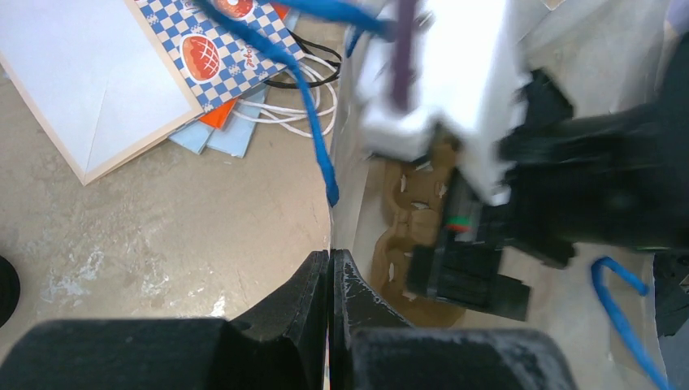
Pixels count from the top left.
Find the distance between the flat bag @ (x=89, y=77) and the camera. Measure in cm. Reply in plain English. I'd say 37.1 centimeters.
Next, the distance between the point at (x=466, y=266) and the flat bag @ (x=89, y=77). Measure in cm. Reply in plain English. Somewhere around 42.7 centimeters.
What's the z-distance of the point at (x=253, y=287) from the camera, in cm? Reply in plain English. I'd say 38.2 centimeters.
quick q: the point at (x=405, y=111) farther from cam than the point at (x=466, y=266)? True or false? false
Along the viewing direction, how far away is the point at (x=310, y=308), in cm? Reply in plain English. It's roughly 8.7 centimeters from the lens.
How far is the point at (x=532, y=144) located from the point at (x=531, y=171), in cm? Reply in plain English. 1.1 centimeters or so.
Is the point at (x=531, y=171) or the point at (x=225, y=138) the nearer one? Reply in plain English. It looks like the point at (x=531, y=171) is nearer.
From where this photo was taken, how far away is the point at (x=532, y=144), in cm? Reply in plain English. It's about 14.6 centimeters away.
